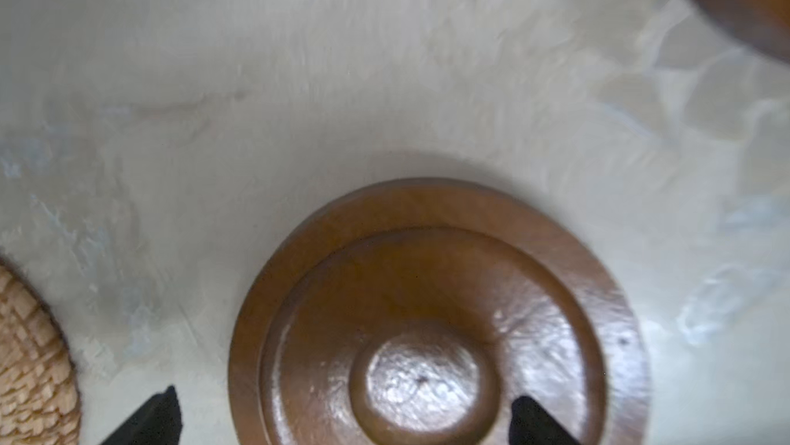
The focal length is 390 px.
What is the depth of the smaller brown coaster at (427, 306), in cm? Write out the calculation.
Physical span ≈ 11.4 cm
Edges: (229, 367), (647, 367)
Apparent span = 647 - 229 = 418 px
Distance = focal length · physical span / apparent span = 390 · 11.4 / 418 = 10.6 cm
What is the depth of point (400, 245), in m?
0.099
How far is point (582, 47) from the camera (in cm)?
9.4
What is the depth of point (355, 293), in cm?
10.2
